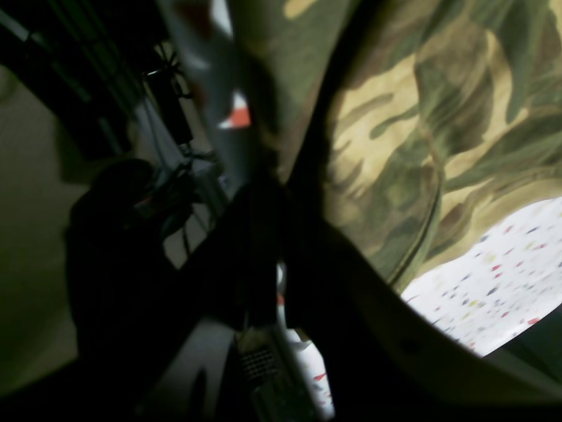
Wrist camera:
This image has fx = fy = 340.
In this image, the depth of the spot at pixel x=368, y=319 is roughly 2.4 inches.
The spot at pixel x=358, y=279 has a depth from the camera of 2.9 inches.
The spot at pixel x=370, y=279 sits 2.9 inches from the camera.
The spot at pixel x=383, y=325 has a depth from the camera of 2.4 inches.
